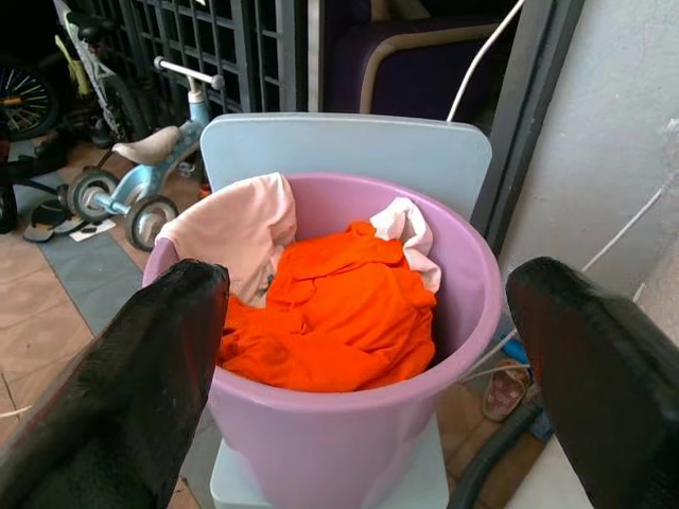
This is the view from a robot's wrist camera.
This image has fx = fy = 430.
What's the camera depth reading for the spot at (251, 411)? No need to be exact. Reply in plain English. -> From the lens, the spot at (251, 411) is about 30 centimeters away.
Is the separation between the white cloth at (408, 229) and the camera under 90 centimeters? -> yes
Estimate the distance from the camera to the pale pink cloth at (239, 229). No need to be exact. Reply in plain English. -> The pale pink cloth at (239, 229) sits 51 centimeters from the camera.
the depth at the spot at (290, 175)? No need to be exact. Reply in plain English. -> Seen from the camera, the spot at (290, 175) lies at a depth of 54 centimeters.
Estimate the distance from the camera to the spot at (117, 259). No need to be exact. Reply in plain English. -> Looking through the camera, the spot at (117, 259) is about 129 centimeters away.
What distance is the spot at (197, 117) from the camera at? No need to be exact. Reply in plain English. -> The camera sees the spot at (197, 117) at a depth of 146 centimeters.
